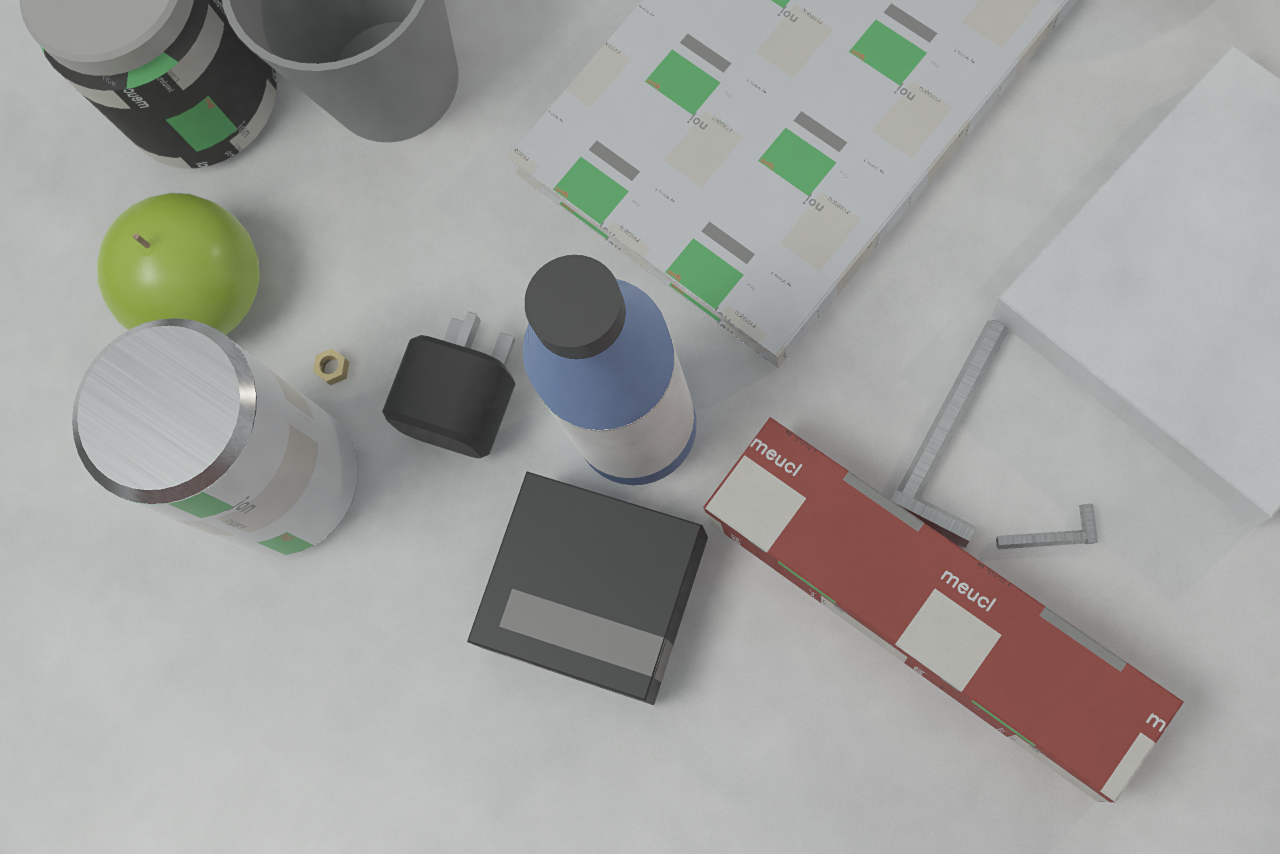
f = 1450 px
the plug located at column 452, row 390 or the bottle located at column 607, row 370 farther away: The plug.
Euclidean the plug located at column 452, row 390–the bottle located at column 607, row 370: 122 millimeters.
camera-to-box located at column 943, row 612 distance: 530 millimeters.
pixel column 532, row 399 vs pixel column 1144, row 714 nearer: Pixel column 1144, row 714.
